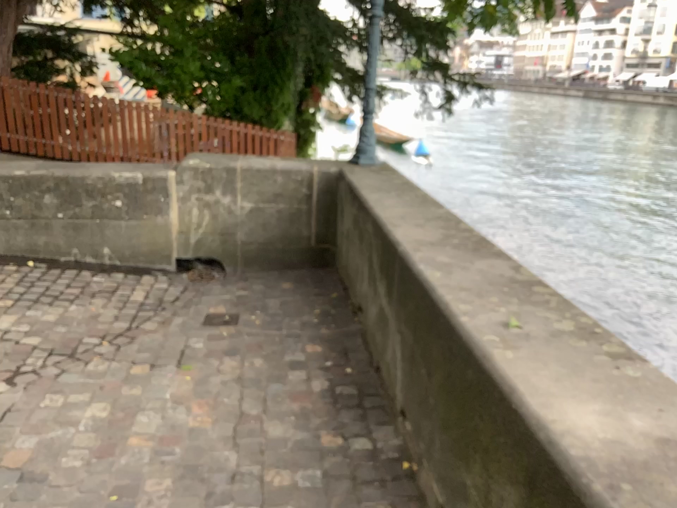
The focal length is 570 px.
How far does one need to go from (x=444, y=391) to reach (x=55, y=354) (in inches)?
81.3

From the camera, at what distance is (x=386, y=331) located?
2625 millimetres

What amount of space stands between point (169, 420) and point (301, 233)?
7.28ft

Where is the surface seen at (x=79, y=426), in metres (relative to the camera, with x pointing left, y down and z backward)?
(1.02, 0.69, -2.30)

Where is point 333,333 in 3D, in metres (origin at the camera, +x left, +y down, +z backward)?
(0.00, 0.45, -3.27)

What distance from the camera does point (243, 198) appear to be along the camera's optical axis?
4.23m

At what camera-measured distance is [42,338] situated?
9.90 ft

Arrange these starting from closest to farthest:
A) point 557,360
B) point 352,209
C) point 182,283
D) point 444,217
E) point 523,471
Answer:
point 523,471 < point 557,360 < point 444,217 < point 352,209 < point 182,283

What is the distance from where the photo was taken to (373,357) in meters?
2.96

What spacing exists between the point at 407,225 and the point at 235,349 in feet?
3.71

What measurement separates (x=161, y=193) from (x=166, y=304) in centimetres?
92

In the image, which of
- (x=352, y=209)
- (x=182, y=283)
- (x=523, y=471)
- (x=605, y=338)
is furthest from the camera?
(x=182, y=283)

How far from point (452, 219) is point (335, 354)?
3.05 ft

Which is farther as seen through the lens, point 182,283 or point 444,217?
point 182,283

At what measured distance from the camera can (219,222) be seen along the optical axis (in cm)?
425

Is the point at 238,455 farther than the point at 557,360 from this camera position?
Yes

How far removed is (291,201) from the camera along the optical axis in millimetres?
4277

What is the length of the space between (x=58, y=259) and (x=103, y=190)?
2.02 ft

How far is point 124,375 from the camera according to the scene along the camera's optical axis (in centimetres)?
271

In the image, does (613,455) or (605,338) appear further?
(605,338)

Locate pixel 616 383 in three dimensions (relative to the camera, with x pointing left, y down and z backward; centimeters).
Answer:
(-68, 31, -136)

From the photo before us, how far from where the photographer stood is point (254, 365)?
2.85 meters

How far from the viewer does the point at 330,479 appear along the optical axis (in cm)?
204
